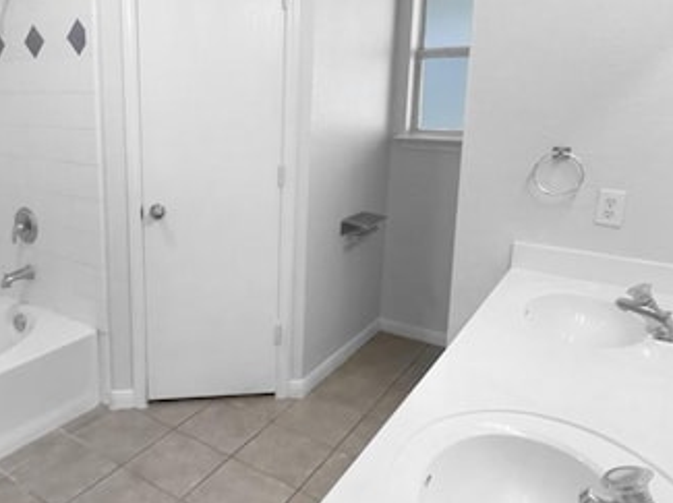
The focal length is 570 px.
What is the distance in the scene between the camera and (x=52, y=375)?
7.20 feet

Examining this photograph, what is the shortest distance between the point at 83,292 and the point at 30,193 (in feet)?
1.81

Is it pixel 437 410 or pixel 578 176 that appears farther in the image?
pixel 578 176

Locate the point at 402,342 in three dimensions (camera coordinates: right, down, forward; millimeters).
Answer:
(332, 516, 3454)

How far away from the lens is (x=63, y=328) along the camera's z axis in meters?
2.34

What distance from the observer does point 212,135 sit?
7.55 ft

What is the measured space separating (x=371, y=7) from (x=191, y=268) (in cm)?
154

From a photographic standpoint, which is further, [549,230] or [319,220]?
[319,220]

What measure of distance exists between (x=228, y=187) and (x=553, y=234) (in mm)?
1214

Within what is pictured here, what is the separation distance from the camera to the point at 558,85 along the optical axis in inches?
77.4

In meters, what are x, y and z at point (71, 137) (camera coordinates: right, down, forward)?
(-1.13, -0.49, 2.22)

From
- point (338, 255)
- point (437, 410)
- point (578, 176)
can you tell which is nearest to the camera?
point (437, 410)

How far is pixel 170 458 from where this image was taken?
217 centimetres

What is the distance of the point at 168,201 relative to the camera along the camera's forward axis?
2317 mm

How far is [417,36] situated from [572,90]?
4.85ft

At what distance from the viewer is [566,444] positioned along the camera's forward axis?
109 centimetres

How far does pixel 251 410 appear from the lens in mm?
2559

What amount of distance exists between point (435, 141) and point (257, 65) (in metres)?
1.25

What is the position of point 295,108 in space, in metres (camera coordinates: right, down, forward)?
(-0.19, -0.60, 2.37)

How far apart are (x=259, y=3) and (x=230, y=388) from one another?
1.69 metres

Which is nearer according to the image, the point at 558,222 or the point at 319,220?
the point at 558,222

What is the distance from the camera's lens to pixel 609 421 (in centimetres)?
118

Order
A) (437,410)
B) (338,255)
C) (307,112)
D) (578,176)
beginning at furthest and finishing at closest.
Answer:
(338,255), (307,112), (578,176), (437,410)
